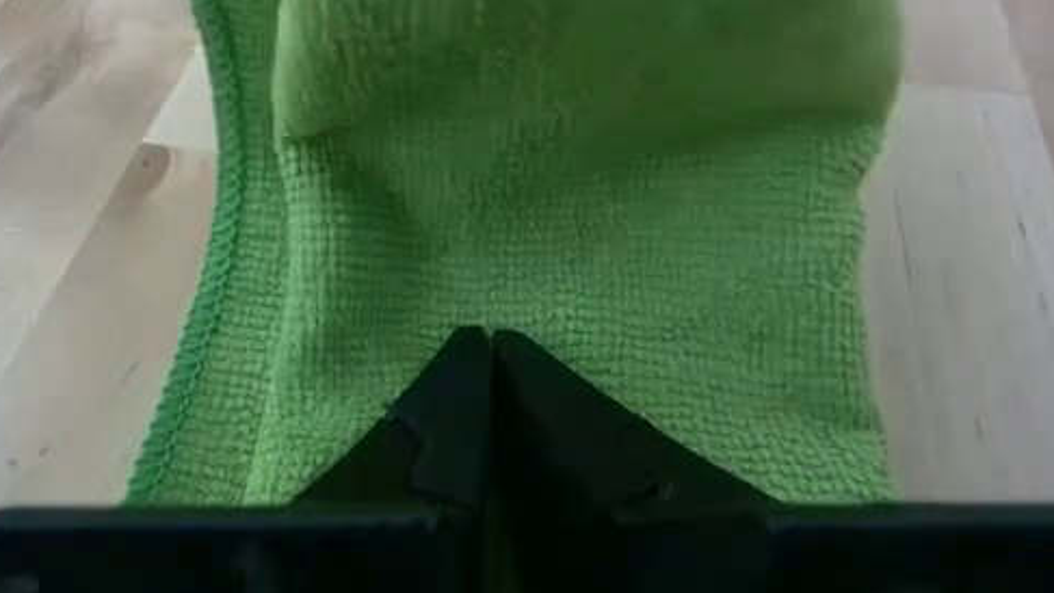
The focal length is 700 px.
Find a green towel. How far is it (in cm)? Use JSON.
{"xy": [552, 37], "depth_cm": 10.0}
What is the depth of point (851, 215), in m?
0.110
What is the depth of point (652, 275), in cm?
11.0
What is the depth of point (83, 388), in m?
0.115
